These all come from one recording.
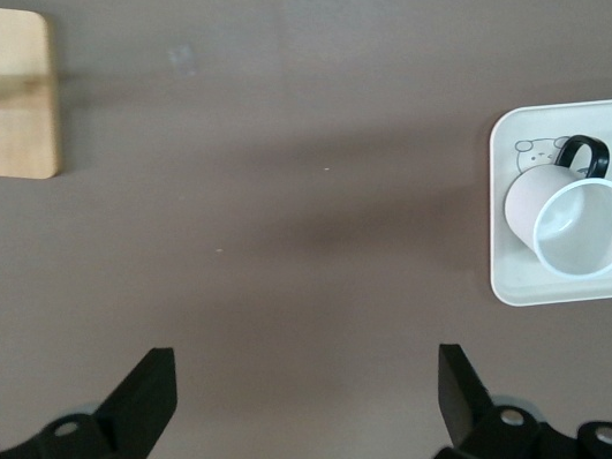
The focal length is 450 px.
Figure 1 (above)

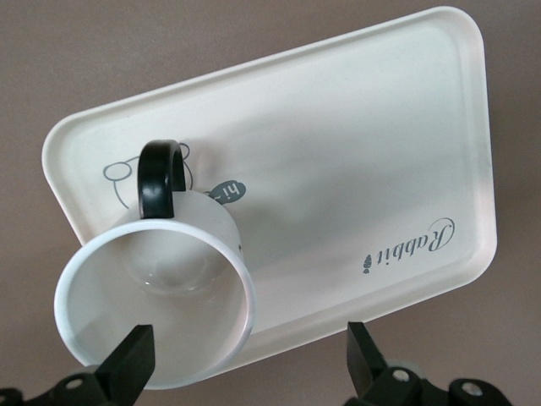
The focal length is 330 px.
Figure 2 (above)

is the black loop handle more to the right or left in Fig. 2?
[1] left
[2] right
1
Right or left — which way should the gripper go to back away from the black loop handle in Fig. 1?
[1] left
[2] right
1
